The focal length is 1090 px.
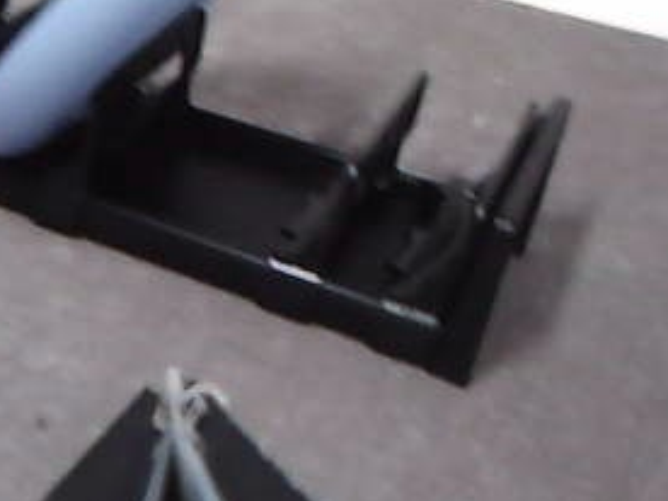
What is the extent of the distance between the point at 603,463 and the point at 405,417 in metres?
0.07

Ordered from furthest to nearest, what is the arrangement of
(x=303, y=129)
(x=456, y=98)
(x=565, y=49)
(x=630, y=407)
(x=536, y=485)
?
(x=565, y=49) > (x=456, y=98) > (x=303, y=129) > (x=630, y=407) > (x=536, y=485)

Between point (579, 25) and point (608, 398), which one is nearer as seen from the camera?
point (608, 398)

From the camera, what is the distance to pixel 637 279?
1.749 ft

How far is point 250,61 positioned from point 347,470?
12.86 inches

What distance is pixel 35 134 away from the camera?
0.44 meters

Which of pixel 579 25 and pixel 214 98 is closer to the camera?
pixel 214 98

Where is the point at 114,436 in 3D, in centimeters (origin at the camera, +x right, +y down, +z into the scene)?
(-2.3, 1.9, 11.3)

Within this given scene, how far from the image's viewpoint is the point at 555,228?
0.56 metres

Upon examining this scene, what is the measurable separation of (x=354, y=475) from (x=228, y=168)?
0.20 meters

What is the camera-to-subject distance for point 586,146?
63.4cm

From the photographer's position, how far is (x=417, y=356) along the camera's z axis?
0.45m

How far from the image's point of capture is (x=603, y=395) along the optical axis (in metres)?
0.46

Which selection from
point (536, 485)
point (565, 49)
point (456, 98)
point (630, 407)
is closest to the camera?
point (536, 485)

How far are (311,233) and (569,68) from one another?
0.993ft

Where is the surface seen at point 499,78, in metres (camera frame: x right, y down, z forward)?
(0.101, -0.106, 0.688)

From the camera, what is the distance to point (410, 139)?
0.61 meters

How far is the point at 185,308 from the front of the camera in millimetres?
459

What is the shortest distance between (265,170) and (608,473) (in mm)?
220

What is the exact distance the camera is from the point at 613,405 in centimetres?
45.7

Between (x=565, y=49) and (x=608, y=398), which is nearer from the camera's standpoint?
(x=608, y=398)

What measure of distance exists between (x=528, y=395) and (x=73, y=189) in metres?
0.21

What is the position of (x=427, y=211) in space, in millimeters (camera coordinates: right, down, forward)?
(44, -19, 534)
